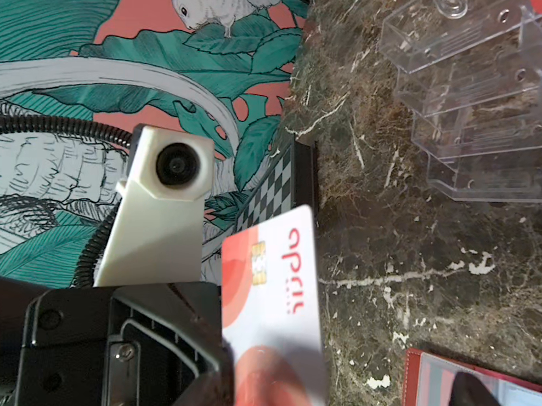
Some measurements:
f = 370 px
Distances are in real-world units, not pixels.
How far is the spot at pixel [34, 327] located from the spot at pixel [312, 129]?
Around 48 cm.

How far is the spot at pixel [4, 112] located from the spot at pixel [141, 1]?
Around 29 cm.

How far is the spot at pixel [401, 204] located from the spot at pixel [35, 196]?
Around 62 cm.

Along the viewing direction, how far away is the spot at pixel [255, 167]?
Around 80 cm.

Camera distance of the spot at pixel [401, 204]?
Around 34 cm.

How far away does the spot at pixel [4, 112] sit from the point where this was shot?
Around 67 cm.

